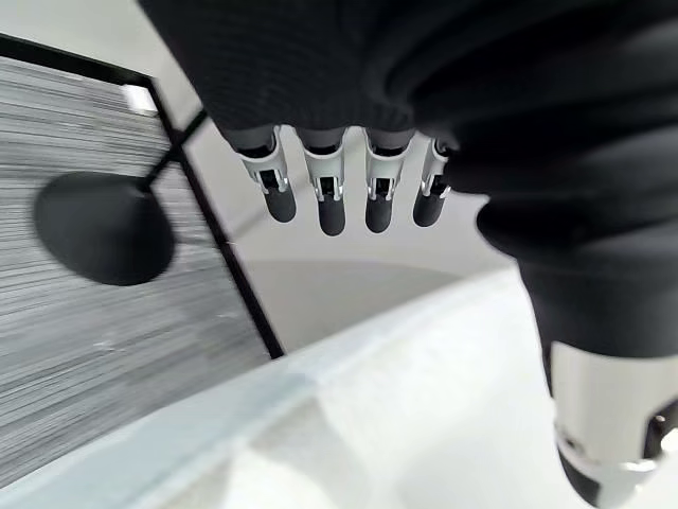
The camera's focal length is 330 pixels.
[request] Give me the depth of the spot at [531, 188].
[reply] approx. 5.8cm
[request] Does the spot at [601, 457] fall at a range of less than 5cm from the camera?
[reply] nope
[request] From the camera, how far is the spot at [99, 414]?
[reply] approx. 55.3cm
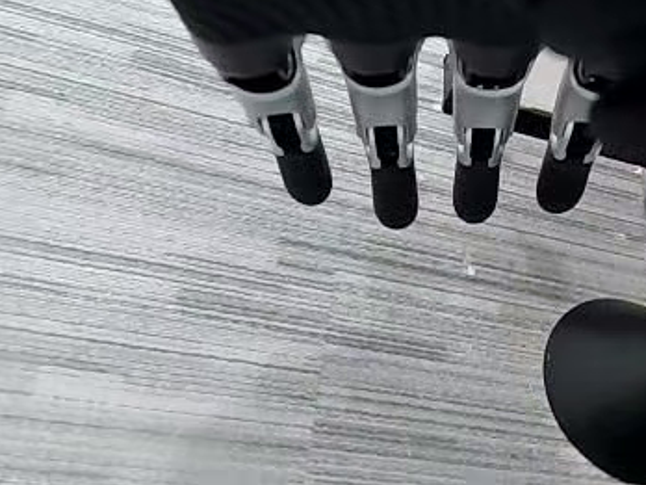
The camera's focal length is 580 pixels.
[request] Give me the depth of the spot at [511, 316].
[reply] approx. 68.5cm
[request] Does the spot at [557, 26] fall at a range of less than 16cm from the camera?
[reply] yep
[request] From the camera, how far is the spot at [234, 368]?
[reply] approx. 61.1cm
